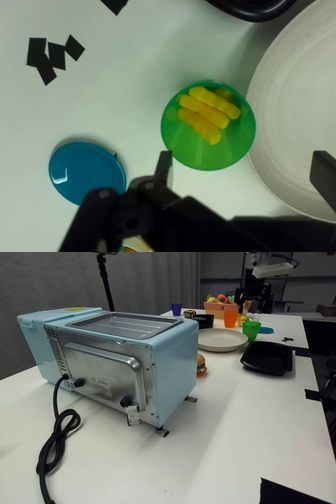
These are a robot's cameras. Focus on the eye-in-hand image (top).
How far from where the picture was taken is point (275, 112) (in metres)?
0.262

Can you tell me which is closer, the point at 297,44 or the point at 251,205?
the point at 297,44

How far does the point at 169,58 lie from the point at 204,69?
1.51 inches

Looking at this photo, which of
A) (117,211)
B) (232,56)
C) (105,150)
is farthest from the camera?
(105,150)

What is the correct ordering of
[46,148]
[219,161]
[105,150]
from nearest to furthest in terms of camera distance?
[219,161], [105,150], [46,148]

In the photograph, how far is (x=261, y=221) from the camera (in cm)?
9.3

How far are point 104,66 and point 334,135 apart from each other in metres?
0.260

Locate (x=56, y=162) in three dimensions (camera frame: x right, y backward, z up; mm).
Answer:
(-136, -330, -46)

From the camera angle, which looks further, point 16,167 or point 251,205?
point 16,167

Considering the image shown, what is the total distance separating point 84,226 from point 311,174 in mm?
132

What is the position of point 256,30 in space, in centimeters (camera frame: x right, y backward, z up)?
(8.7, -24.7, 9.4)

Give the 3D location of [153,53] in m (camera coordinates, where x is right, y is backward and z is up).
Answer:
(-0.015, -0.271, 0.075)

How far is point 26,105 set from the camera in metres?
0.315

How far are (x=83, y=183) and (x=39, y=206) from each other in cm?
8.6

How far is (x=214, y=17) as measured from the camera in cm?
24.9

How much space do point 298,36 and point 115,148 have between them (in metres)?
0.232

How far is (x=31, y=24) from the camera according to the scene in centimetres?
28.0

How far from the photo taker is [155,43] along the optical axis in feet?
0.875

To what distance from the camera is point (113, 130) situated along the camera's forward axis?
0.310 m

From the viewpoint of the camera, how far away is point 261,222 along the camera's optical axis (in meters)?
0.092

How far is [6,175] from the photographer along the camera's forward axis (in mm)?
358

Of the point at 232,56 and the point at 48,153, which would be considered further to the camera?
the point at 48,153

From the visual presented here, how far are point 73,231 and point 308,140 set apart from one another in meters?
0.261
